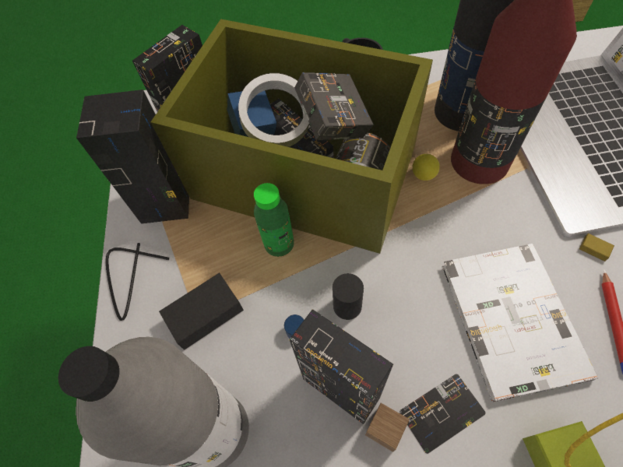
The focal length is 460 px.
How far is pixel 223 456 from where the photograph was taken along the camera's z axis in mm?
476

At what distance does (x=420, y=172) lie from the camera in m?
0.67

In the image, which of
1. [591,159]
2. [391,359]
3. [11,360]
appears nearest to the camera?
[391,359]

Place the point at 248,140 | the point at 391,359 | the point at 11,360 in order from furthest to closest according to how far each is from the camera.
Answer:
the point at 11,360 > the point at 391,359 > the point at 248,140

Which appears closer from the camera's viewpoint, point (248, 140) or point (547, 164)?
point (248, 140)

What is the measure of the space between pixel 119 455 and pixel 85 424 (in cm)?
3.3

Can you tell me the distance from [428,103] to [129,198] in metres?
0.50

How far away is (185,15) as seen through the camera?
2.40 metres

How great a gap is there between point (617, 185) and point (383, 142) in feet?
1.13

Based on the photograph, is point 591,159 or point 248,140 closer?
point 248,140

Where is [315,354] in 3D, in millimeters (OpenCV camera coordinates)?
(3, 107, 409)

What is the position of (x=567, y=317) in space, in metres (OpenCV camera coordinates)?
(0.317, 0.104, 0.572)

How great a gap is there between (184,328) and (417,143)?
1.472 ft

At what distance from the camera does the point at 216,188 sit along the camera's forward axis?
0.65 metres

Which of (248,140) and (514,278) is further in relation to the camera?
(514,278)

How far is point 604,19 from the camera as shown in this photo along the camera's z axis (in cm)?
219.8

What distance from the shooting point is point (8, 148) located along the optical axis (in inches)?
79.66

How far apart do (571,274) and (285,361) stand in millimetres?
395

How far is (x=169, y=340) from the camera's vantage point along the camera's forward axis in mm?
603

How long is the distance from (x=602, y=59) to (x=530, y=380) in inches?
22.85

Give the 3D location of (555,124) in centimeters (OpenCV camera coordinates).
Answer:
(38.3, -17.2, 72.4)

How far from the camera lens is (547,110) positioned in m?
0.74

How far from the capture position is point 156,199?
64.2 centimetres
